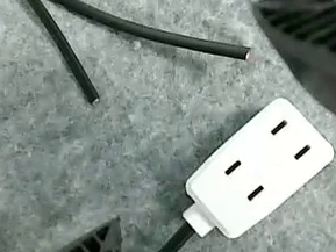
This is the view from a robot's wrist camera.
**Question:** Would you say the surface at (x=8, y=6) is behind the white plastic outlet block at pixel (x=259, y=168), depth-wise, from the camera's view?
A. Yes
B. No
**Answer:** A

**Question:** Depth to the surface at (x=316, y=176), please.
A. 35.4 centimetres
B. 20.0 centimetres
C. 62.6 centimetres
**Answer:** B

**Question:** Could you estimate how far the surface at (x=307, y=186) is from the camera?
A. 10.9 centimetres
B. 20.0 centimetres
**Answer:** B

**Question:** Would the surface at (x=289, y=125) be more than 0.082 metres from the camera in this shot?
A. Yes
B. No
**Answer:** A

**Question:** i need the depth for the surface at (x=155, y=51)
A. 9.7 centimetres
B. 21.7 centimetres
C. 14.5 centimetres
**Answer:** B

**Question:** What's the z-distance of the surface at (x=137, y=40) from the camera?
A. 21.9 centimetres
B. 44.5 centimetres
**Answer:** A

